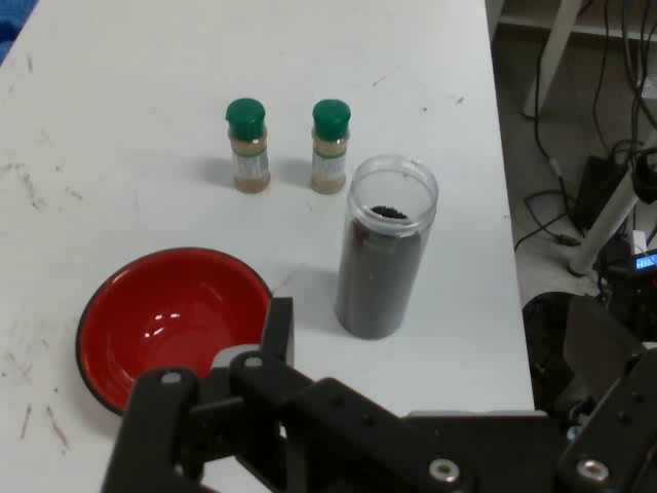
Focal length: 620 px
The jar is approximately 0.060 m in width.
Of the jar and the bowl, the shallower in depth is the jar.
